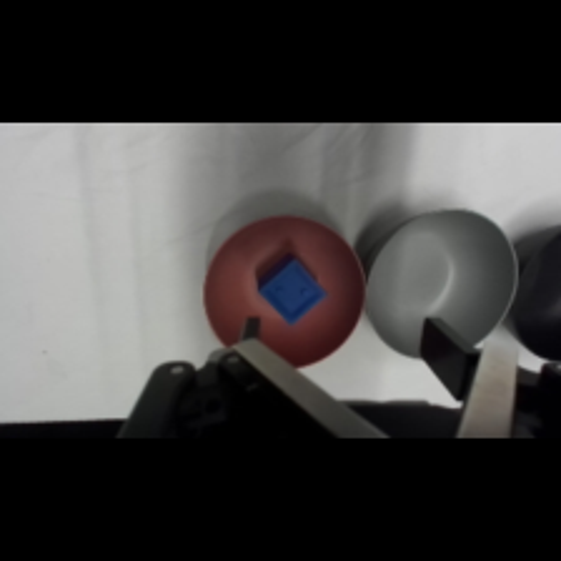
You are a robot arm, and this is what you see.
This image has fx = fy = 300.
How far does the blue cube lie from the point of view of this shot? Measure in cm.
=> Roughly 32.5 cm
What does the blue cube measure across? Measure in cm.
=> Roughly 5.1 cm
